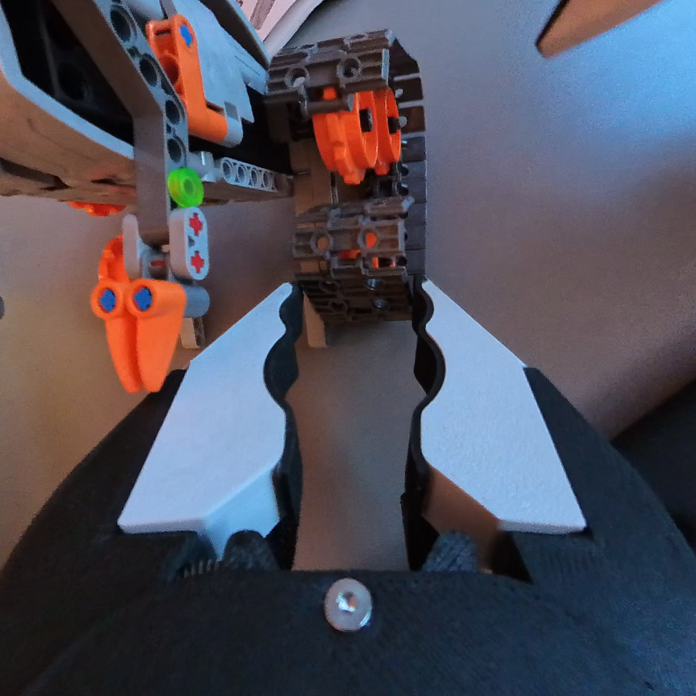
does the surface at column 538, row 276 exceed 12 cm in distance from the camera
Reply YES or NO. YES.
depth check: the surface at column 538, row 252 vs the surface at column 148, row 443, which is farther surface at column 538, row 252
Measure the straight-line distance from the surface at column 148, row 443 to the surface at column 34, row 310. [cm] 21
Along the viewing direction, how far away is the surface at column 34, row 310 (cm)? 23
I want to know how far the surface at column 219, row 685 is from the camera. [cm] 5
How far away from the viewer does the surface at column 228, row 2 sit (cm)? 11
